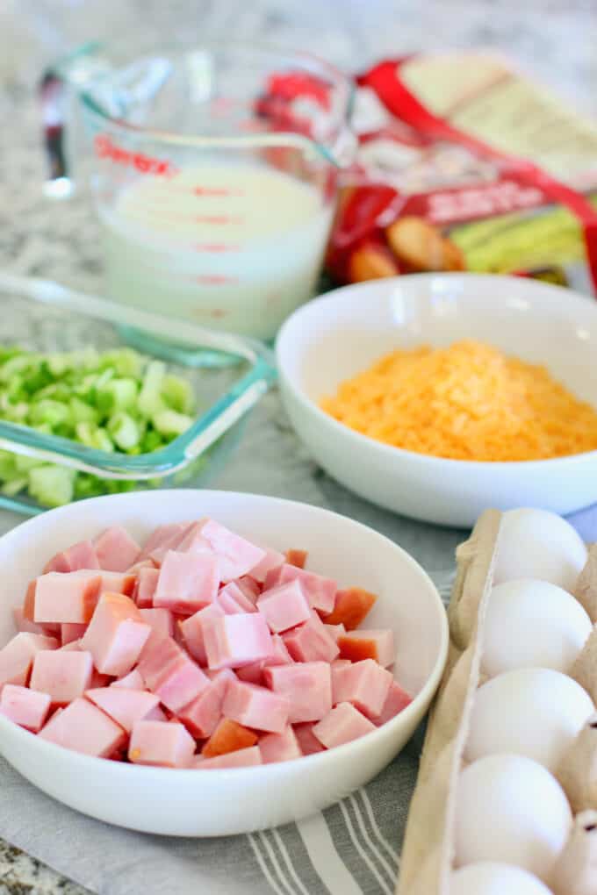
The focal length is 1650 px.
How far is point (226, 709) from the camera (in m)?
0.660
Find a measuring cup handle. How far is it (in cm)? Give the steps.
Pixel: (65, 114)
Edges: (53, 197), (78, 47)
Apparent span = √((78 − 53)² + (197 − 47)²) = 152 px
Physical span ≈ 8.9 cm
Distance from the camera = focal length × physical span / apparent span = 1650 × 8.9 / 152 = 96.6 cm
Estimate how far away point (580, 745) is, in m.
0.631
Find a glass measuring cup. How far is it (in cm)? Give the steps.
Pixel: (205, 175)
Edges: (77, 51), (313, 282)
Apparent span = √((313 − 77)² + (282 − 51)²) = 330 px
Physical span ≈ 18.8 cm
Distance from the camera = focal length × physical span / apparent span = 1650 × 18.8 / 330 = 94.0 cm
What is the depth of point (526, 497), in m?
0.787
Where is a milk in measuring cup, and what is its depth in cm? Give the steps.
Pixel: (217, 244)
Edges: (105, 244), (324, 247)
Apparent span = √((324 − 105)² + (247 − 244)²) = 219 px
Physical span ≈ 12.2 cm
Distance from the camera = focal length × physical span / apparent span = 1650 × 12.2 / 219 = 91.9 cm
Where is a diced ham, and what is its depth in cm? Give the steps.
Pixel: (84, 729)
Edges: (48, 721), (125, 740)
Apparent span = √((125 − 48)² + (740 − 721)²) = 79 px
Physical span ≈ 3.1 cm
Distance from the camera = focal length × physical span / apparent span = 1650 × 3.1 / 79 = 64.7 cm
